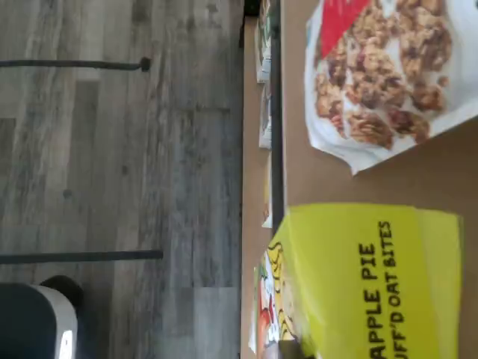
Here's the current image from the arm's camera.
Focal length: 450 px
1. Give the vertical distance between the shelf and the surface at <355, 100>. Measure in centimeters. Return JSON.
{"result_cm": 6.7}
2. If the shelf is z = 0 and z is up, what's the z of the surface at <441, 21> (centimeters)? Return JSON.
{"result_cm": 13.3}
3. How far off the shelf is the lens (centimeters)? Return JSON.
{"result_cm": 28.3}
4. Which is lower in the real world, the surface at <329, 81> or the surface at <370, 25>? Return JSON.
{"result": "surface at <329, 81>"}
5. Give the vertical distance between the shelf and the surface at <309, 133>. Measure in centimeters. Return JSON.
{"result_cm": 0.0}
